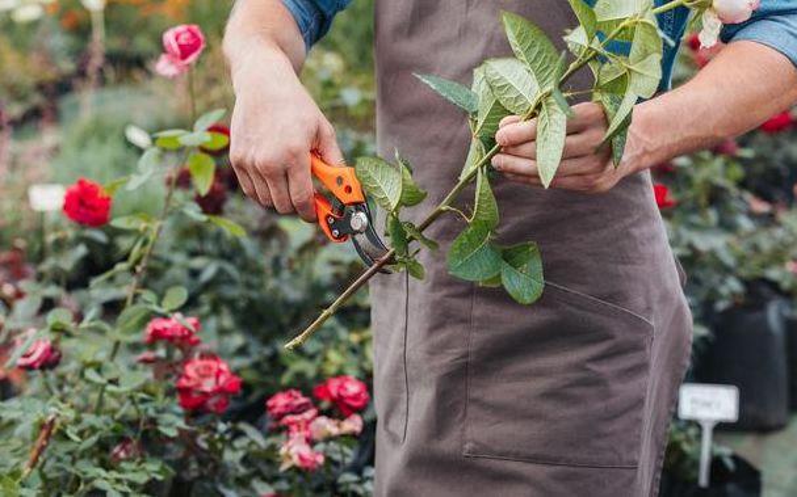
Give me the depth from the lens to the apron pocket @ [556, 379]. 178.3 cm
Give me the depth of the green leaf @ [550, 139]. 149.7 cm
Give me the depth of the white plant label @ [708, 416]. 271.1 cm
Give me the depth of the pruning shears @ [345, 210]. 168.2 cm
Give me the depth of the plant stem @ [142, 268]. 232.4 cm
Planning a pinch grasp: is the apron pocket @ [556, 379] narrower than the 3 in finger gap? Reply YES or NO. NO
